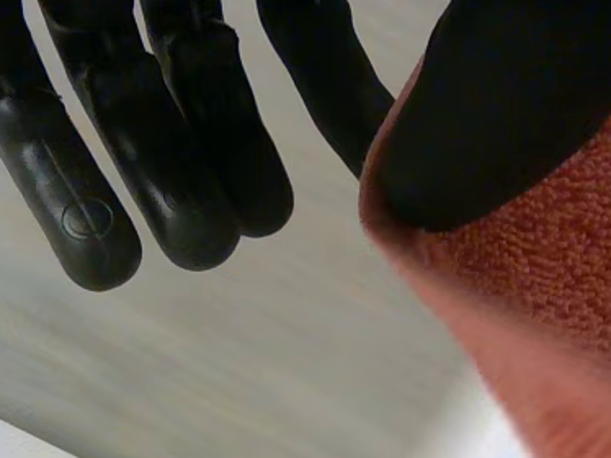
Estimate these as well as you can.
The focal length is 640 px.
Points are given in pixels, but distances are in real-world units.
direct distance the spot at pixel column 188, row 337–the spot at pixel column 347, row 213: 18.0 centimetres.
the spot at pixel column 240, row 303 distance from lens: 57.1 centimetres.
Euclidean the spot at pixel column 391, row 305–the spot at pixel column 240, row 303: 13.7 centimetres.
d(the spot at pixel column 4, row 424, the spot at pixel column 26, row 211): 19.2 centimetres.
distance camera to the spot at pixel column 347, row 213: 57.5 centimetres.
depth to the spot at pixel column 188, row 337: 56.9 centimetres.
